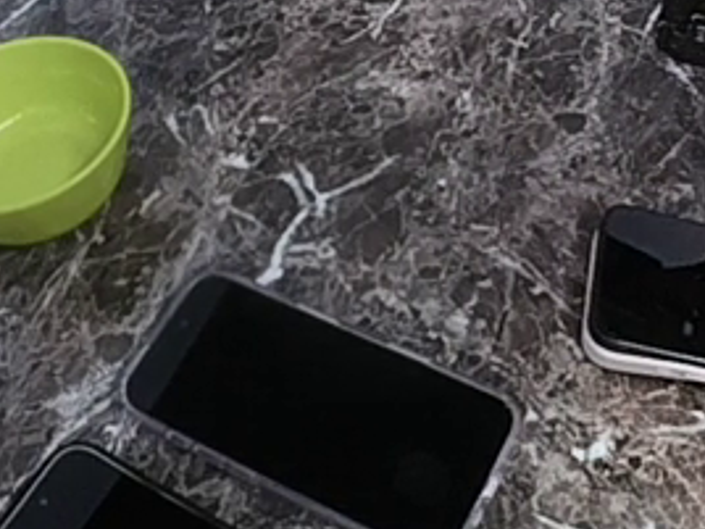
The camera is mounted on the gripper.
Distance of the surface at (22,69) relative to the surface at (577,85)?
287 mm
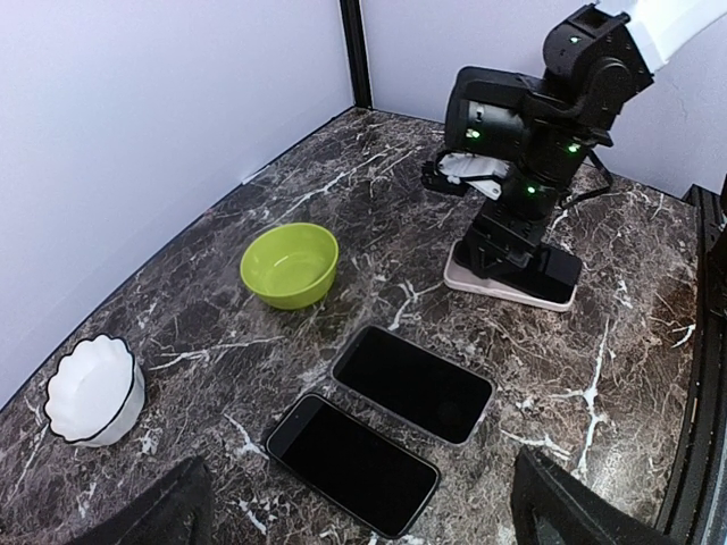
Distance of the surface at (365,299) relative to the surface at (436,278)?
87 mm
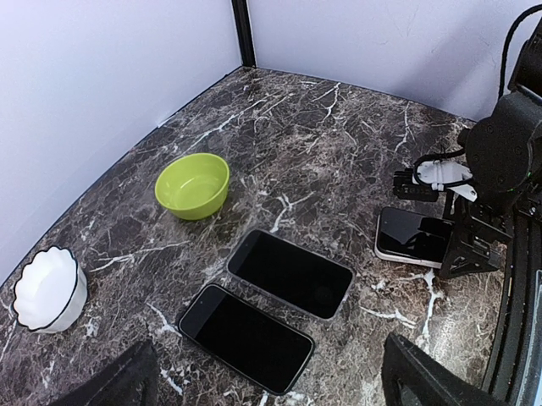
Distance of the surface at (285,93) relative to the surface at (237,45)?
283 mm
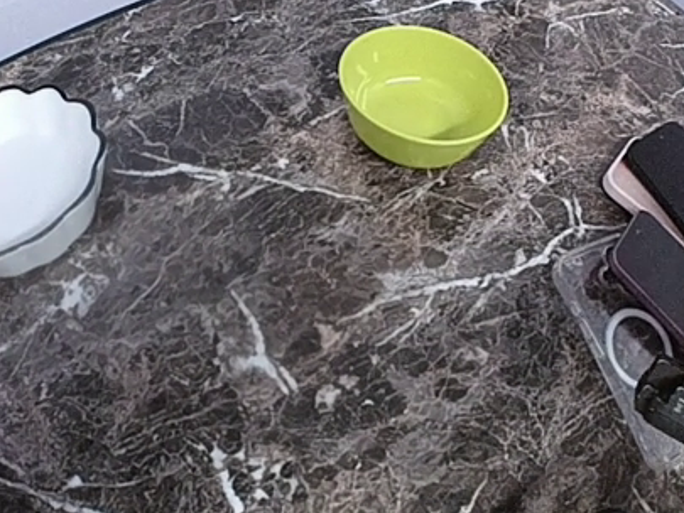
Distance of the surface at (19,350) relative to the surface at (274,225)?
174 mm
